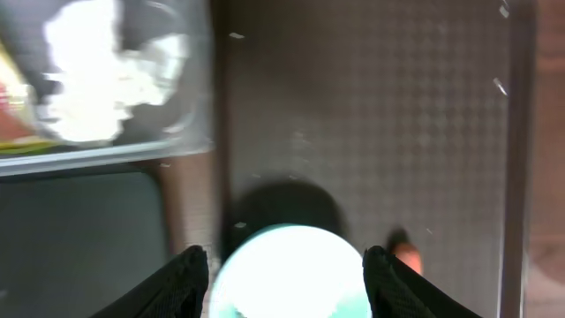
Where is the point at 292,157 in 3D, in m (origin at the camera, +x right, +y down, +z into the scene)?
(0.007, -0.002, 0.251)

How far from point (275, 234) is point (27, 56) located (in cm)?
22.5

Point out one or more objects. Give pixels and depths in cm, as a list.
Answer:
- cup (287, 278): 25.3 cm

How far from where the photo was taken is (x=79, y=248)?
226mm

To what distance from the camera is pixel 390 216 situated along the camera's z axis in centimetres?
27.0

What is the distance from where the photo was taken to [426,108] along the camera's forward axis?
27.0cm

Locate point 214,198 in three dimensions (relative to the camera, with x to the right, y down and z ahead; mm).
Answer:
(-59, 33, 242)

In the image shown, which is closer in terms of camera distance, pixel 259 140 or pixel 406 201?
pixel 259 140

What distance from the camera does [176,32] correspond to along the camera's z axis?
224mm

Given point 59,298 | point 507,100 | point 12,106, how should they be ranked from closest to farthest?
point 12,106, point 59,298, point 507,100

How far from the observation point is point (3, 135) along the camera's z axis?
7.63 inches

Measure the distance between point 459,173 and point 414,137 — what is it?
0.06m

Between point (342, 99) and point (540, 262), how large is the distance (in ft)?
0.92

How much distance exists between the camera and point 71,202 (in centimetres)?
22.3

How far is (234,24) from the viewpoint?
0.24m

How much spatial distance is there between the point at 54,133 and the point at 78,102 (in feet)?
0.10

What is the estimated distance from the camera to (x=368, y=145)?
0.26 metres

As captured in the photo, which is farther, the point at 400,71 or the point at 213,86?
the point at 400,71
